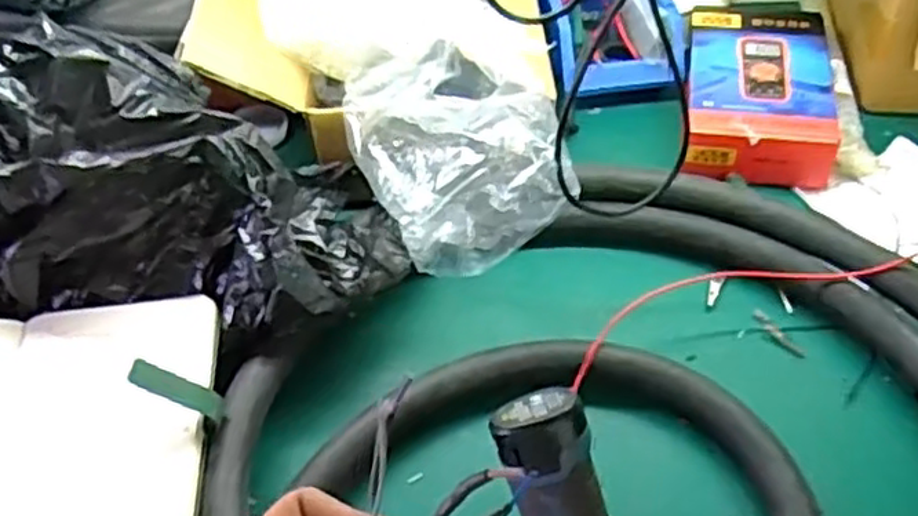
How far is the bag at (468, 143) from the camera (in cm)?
70.2
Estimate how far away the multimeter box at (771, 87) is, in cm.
83.7
